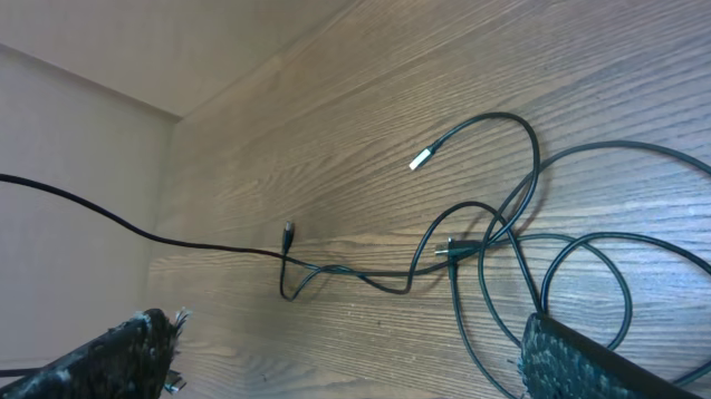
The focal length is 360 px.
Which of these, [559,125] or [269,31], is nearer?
[559,125]

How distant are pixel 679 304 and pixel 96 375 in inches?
12.69

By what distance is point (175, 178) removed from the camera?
922mm

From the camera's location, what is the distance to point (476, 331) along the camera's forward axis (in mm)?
331

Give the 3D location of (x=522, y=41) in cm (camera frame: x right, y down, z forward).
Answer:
(16.7, -15.8, 36.0)

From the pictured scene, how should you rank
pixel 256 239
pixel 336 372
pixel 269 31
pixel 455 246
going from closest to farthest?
pixel 455 246, pixel 336 372, pixel 256 239, pixel 269 31

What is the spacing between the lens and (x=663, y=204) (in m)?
0.260

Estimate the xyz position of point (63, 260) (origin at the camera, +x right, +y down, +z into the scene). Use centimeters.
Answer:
(-66.2, 13.8, 80.7)

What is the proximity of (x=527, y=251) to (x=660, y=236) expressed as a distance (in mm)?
91

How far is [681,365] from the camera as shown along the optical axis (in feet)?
0.780

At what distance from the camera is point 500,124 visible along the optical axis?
14.06 inches

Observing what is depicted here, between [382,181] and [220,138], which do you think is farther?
[220,138]

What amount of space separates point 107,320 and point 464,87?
94.4 cm

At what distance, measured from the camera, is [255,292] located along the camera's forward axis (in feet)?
1.893

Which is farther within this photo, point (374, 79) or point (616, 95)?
point (374, 79)

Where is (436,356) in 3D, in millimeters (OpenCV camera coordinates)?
(79, 152, 351)

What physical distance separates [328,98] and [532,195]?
0.341 meters

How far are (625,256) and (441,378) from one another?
19.0 centimetres

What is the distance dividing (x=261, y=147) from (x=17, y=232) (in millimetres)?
577

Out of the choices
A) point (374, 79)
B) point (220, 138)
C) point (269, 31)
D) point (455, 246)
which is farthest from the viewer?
point (220, 138)

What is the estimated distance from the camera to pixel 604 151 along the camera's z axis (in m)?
0.292

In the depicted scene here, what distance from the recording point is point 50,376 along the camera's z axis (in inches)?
2.40

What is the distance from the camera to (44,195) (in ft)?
2.606
